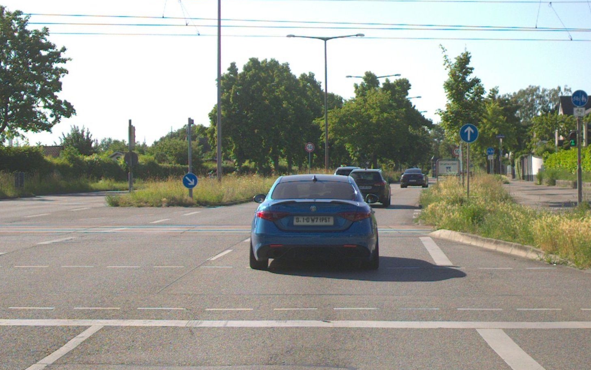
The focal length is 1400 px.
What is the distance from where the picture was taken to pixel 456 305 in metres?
15.1

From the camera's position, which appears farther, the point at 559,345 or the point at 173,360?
the point at 559,345

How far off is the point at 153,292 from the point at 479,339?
527 cm

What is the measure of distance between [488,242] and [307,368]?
17439mm

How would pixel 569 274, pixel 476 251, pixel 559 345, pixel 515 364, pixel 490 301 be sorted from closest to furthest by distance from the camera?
pixel 515 364
pixel 559 345
pixel 490 301
pixel 569 274
pixel 476 251

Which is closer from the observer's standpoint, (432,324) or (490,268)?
(432,324)

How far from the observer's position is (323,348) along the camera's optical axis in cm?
1162

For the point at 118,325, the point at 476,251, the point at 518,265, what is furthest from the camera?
the point at 476,251

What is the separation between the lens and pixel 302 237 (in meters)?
19.1

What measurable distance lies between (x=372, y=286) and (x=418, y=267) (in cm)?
326

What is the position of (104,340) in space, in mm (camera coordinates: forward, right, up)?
(12007, -1638, -1323)

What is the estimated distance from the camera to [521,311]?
1467 centimetres

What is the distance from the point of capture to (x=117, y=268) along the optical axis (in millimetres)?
19998

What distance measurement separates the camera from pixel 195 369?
33.8 feet

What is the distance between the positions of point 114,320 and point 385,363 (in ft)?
11.9

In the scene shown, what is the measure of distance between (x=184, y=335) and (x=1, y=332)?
1.63m

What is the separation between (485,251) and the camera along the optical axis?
80.6 ft

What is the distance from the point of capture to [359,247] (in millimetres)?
19073

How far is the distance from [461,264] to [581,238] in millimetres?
2523

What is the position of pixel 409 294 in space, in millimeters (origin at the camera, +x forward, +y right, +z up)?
(16271, 1332, -1269)

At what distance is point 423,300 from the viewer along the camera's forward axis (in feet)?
51.3

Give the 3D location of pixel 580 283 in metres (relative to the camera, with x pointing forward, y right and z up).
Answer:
(18.04, 3.69, -1.27)

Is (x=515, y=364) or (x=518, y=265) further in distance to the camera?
(x=518, y=265)
